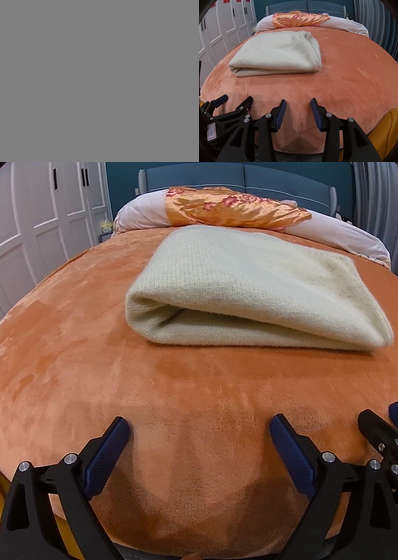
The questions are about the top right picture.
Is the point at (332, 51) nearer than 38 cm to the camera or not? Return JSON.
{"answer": true}
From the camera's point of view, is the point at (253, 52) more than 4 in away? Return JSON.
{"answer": true}
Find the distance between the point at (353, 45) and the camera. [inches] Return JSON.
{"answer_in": 11.9}
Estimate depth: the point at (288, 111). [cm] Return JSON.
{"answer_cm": 11.6}
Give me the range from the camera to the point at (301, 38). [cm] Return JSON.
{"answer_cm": 16.7}
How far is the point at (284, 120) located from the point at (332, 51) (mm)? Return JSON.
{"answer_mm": 256}
